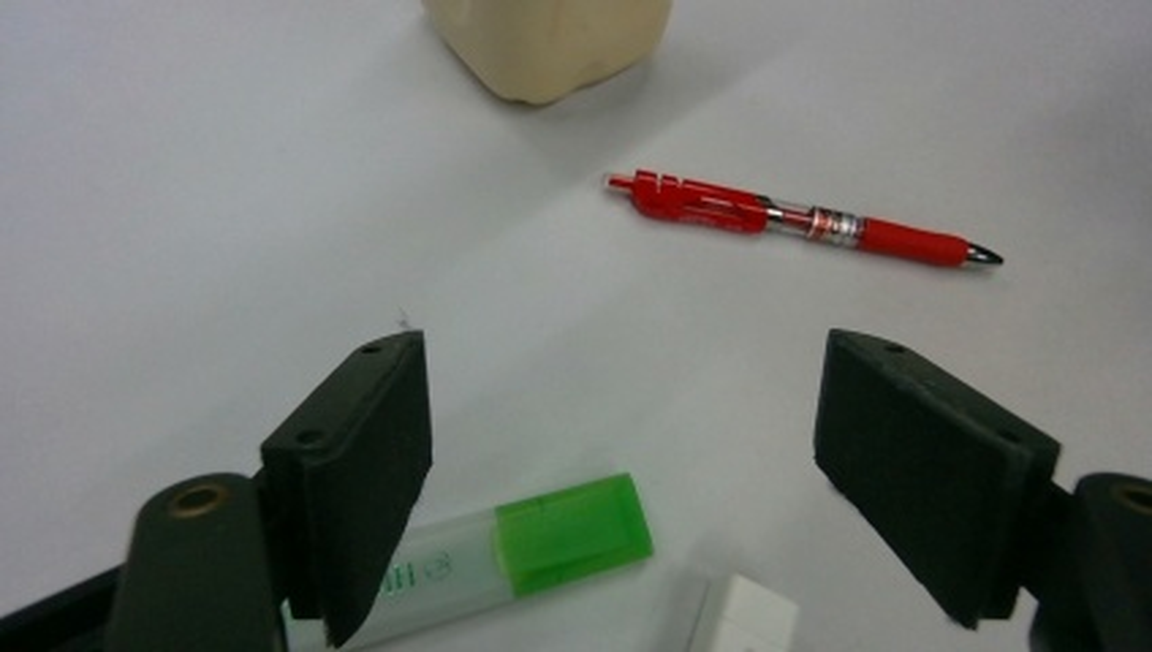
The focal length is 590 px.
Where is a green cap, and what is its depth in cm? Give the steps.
Location: (574, 531)
Endpoints: (501, 554), (641, 511)
Size in the image = sqrt((641 - 501)**2 + (554 - 511)**2) = 146 px
True size ~ 4.0 cm
Distance from the camera = focal length * true size / size in the image = 590 * 4.0 / 146 = 16.2 cm
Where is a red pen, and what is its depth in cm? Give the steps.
Location: (669, 196)
Endpoints: (611, 186), (997, 263)
Size in the image = sqrt((997 - 611)**2 + (263 - 186)**2) = 394 px
True size ~ 14.5 cm
Distance from the camera = focal length * true size / size in the image = 590 * 14.5 / 394 = 21.7 cm
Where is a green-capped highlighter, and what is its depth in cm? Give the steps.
Location: (476, 560)
Endpoints: (476, 514), (502, 600)
Size in the image = sqrt((502 - 476)**2 + (600 - 514)**2) = 90 px
True size ~ 2.3 cm
Distance from the camera = focal length * true size / size in the image = 590 * 2.3 / 90 = 15.1 cm
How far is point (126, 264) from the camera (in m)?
0.192
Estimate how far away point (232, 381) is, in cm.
17.9
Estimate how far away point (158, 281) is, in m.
0.191
